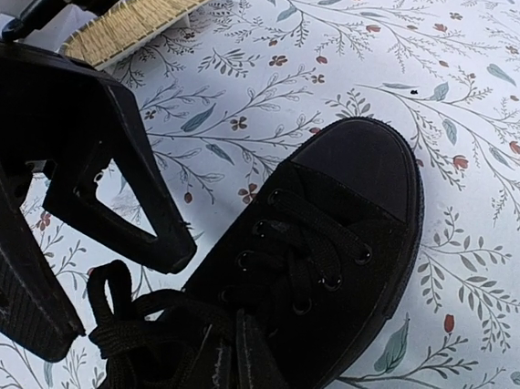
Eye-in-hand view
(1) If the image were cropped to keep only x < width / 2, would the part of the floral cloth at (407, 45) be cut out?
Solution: yes
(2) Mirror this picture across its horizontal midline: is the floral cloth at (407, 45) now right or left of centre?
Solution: right
